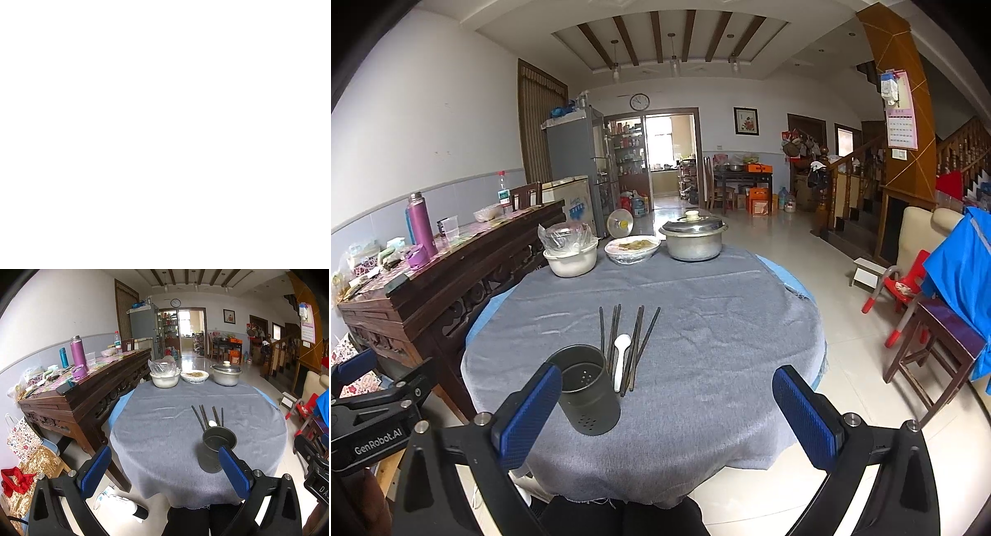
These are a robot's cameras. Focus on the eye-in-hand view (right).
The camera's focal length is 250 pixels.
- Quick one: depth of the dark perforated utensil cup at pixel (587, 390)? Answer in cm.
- That's 25.5cm.
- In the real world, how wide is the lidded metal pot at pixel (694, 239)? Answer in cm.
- 20.3cm or so.
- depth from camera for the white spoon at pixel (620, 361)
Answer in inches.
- The camera is 16.6in from the white spoon at pixel (620, 361).
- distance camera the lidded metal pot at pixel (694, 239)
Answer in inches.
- Roughly 29.2in from the viewpoint.
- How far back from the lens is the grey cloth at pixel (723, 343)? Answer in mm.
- Roughly 447mm.
